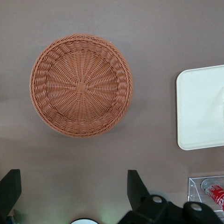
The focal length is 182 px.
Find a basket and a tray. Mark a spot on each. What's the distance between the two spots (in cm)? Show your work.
Basket: pixel (81, 85), depth ≈ 55.2 cm
Tray: pixel (199, 107), depth ≈ 57.7 cm
Offset across the image ≈ 38.3 cm
Depth offset = 57.7 − 55.2 = 2.5 cm
Straight-line distance = √(offset across the image² + depth offset²) = √(38.3² + 2.5²) = 38.4 cm
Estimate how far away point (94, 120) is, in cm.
57.1
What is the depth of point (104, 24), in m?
0.522
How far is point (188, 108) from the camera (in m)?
0.578
